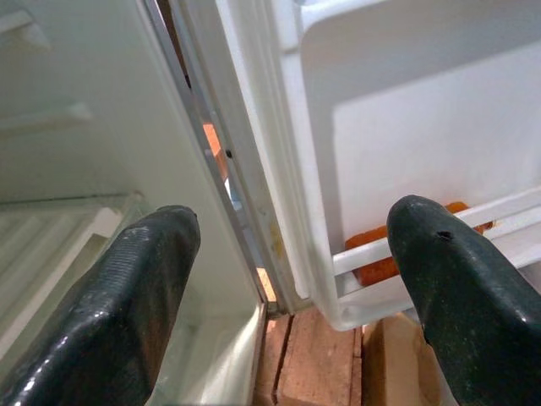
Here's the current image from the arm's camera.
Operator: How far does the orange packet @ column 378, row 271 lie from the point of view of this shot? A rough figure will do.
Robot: 36 centimetres
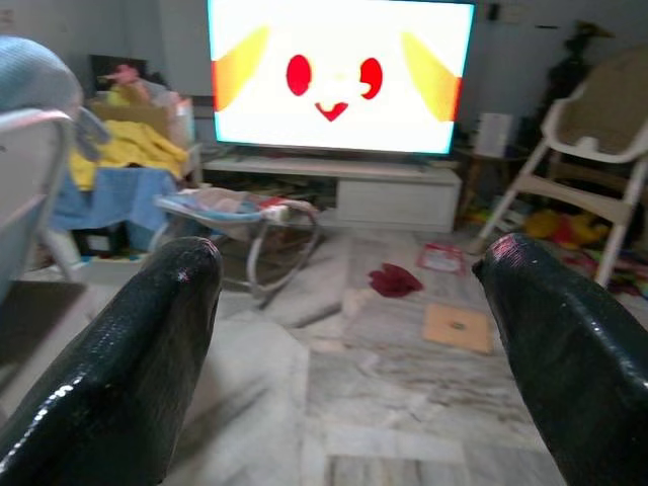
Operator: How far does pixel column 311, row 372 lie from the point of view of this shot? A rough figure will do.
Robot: 115 centimetres
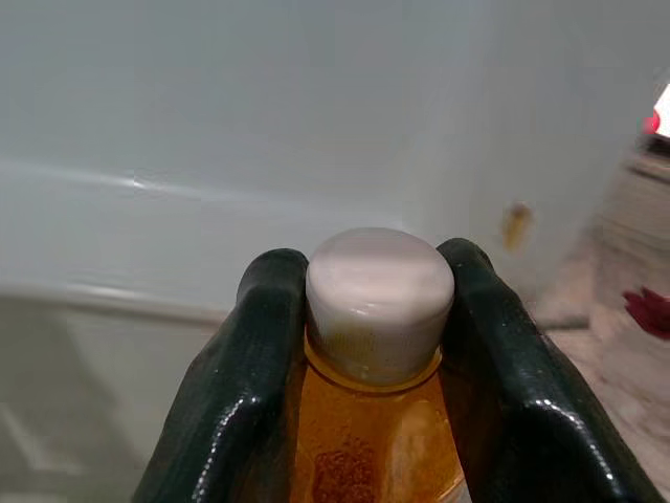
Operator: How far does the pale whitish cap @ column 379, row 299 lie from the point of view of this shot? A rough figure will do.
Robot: 7 centimetres
